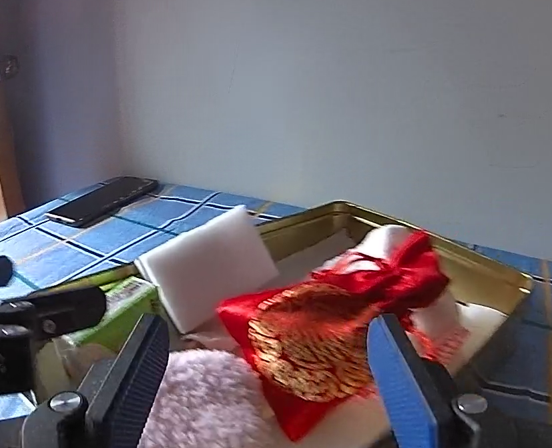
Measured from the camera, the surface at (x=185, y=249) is 256 mm away.
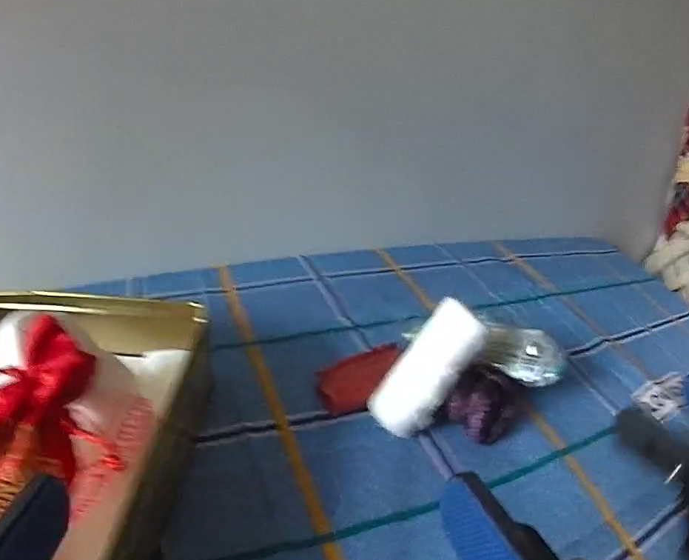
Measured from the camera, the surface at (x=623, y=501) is 212 mm away.
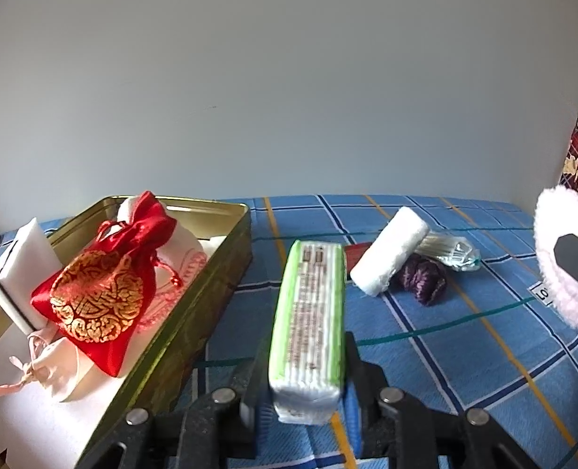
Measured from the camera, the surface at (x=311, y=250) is 119 mm away.
